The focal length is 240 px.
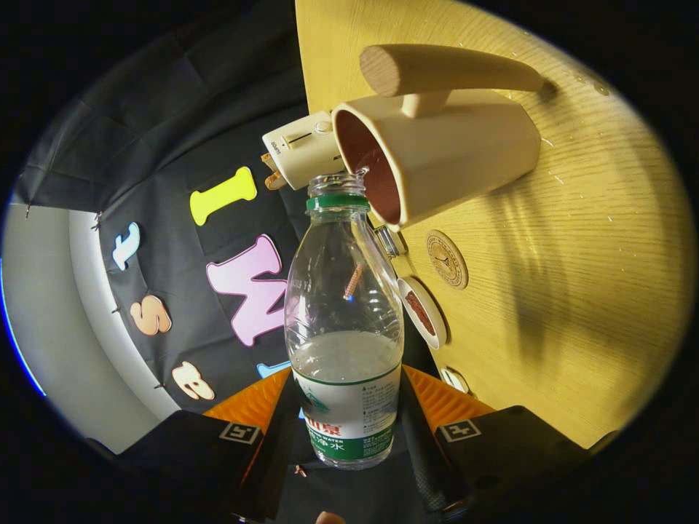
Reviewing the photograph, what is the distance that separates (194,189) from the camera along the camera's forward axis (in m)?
0.762

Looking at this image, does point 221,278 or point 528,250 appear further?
point 221,278

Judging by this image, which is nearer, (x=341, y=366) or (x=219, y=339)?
(x=341, y=366)

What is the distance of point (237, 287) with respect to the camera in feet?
2.458

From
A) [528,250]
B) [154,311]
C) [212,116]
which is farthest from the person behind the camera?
[154,311]

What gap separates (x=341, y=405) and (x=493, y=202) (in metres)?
0.234

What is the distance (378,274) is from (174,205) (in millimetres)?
1023

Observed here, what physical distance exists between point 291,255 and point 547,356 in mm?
713

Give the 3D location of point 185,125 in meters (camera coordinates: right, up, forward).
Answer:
(-0.666, 0.645, 0.629)

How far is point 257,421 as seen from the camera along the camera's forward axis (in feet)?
0.247

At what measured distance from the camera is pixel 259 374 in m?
0.751

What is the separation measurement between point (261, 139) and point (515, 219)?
91.2 cm

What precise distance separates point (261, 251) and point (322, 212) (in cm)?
69.7

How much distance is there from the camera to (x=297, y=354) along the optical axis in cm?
10.2

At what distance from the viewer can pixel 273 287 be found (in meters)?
0.746

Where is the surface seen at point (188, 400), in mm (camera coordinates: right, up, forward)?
(-801, -764, 767)

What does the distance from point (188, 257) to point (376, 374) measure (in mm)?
910

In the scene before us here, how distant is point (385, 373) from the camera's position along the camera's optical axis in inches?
3.89

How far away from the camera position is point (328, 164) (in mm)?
454

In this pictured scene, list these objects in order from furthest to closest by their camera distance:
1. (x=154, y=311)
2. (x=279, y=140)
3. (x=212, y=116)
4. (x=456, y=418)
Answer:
(x=154, y=311)
(x=212, y=116)
(x=279, y=140)
(x=456, y=418)

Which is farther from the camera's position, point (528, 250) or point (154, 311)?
point (154, 311)

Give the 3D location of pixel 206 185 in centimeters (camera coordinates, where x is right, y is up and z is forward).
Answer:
(-55.3, 34.6, 76.1)

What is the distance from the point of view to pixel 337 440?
0.096 m
